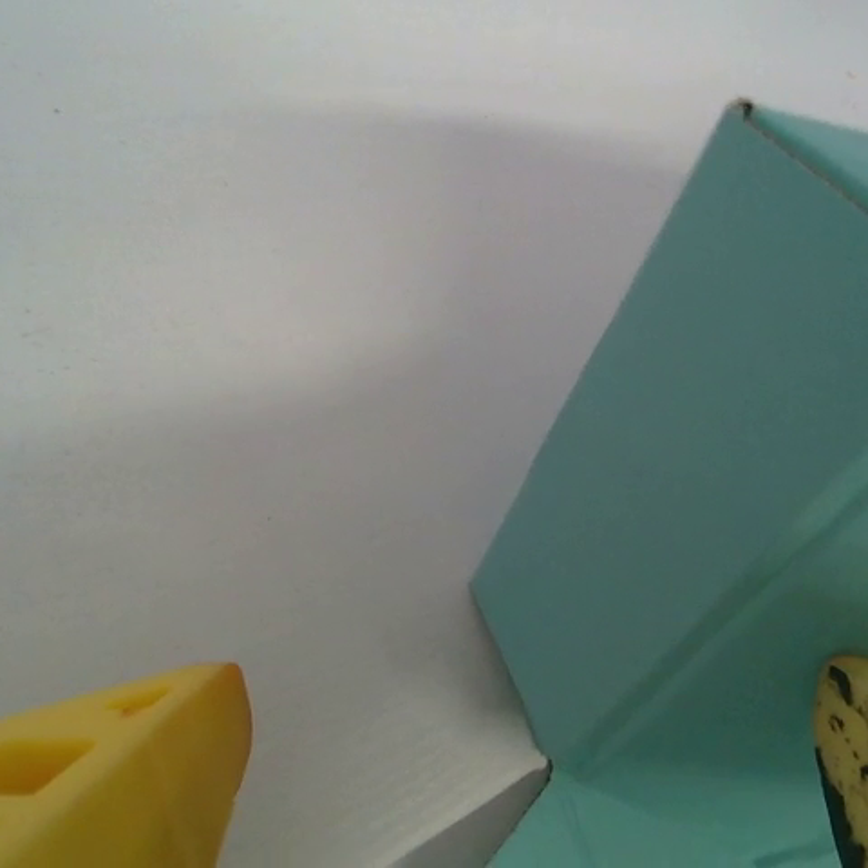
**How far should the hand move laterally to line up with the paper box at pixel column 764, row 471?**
right by 24 mm

